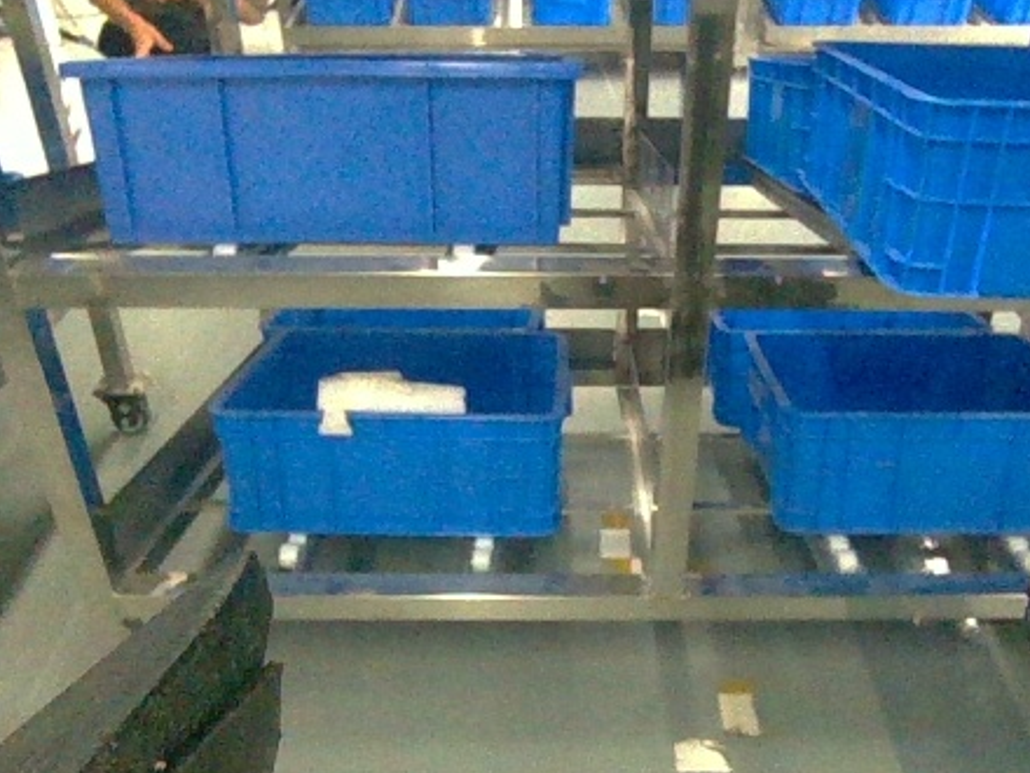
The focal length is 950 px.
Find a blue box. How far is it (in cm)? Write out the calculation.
Pixel: (478, 471)
Edges: (218, 433), (560, 433)
Apparent size = 560 - 218 = 342 px
Actual size ≈ 40.6 cm
Depth = focal length * actual size / apparent size = 950 * 40.6 / 342 = 112.8 cm
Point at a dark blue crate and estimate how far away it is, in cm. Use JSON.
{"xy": [883, 432], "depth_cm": 113.5}
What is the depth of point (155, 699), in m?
0.076
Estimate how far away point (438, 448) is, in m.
1.128
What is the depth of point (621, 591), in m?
1.101
